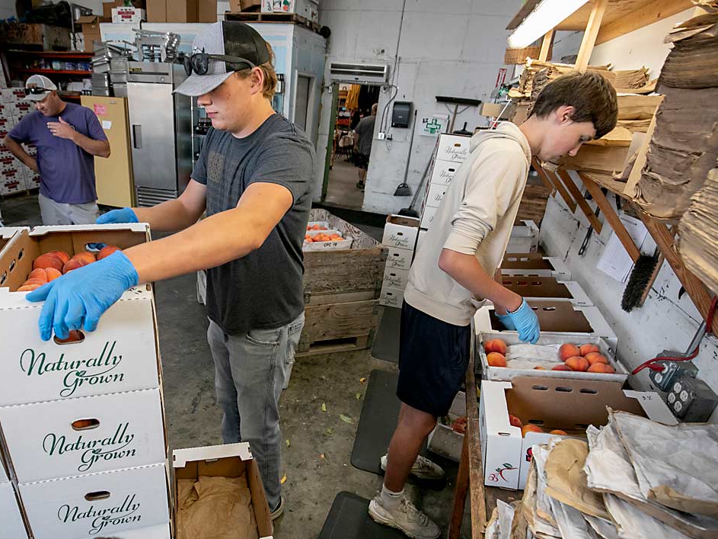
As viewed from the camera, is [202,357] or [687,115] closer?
[687,115]

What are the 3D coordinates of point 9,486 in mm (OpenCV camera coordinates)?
(-841, 520, 979)

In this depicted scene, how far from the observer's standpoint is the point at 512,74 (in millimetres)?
6105

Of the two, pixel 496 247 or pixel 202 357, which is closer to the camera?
pixel 496 247

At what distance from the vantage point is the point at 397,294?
170 inches

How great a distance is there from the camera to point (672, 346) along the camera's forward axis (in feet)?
5.68

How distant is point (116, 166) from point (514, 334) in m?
6.35

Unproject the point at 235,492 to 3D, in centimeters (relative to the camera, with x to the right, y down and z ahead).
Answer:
(-50, 91, 168)

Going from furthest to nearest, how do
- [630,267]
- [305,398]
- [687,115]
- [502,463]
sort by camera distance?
[305,398], [630,267], [502,463], [687,115]

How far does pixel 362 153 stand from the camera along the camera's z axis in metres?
8.71

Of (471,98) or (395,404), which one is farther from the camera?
(471,98)

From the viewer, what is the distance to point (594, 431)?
103 centimetres

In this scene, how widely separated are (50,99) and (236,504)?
135 inches

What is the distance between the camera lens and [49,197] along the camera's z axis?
11.5 ft

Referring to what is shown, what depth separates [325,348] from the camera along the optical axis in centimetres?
338

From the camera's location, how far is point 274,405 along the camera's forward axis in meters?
1.69

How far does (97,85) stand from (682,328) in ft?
24.6

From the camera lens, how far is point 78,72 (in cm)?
720

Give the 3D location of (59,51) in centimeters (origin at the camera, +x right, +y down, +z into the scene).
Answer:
(-524, -380, 713)

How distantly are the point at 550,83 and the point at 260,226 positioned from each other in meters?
1.18

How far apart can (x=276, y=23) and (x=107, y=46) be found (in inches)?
102

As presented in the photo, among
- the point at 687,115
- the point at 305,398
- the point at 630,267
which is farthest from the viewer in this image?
the point at 305,398

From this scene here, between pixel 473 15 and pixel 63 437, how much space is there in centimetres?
710
